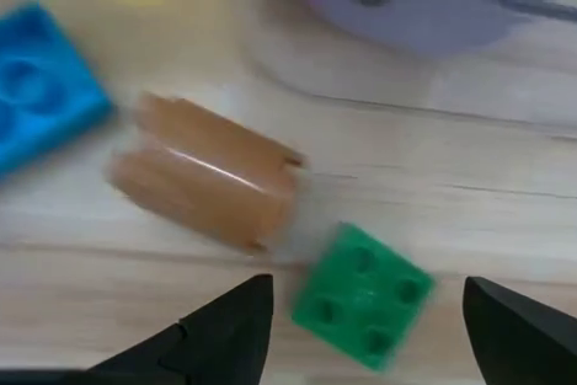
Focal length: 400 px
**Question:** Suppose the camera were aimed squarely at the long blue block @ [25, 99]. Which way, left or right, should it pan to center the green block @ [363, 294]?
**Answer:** right

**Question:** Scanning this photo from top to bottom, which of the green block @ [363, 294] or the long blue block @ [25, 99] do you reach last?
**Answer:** the green block

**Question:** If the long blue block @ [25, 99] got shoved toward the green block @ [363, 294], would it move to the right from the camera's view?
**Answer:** yes

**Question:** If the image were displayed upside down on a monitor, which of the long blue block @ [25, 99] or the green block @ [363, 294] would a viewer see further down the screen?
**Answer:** the long blue block

